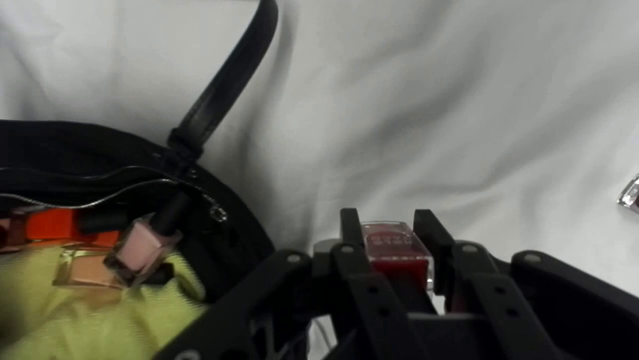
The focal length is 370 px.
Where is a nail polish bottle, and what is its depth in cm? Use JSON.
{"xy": [147, 241], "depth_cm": 24.0}
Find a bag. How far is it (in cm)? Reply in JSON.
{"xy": [76, 165], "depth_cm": 21.6}
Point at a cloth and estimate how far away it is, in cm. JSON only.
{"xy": [447, 106], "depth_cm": 26.6}
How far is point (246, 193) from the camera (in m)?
0.295
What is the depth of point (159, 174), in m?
0.237
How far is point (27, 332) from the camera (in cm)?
27.0
